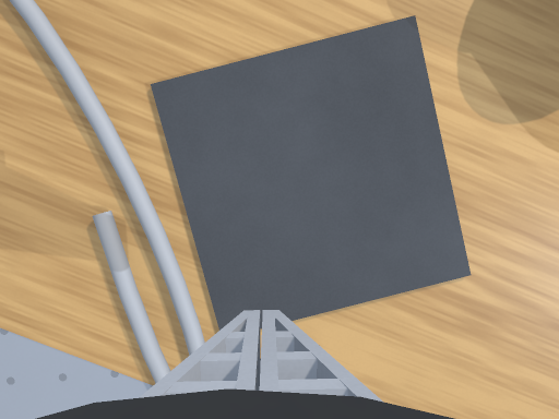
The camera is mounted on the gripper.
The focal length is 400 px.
Relative to the camera, the surface at (178, 326) sits at a depth of 15.8 centimeters.
The image puts the surface at (497, 132) at a depth of 15.3 centimeters.
distance from the surface at (411, 386) to the tile at (314, 175) is roughly 9.4 centimeters
From the viewpoint of this photo, the tile at (314, 175) is 15.1 centimeters away.
The surface at (349, 13) appears at a camera distance of 14.8 centimeters.
The distance between the lens and the surface at (453, 287) is 15.9 centimeters.
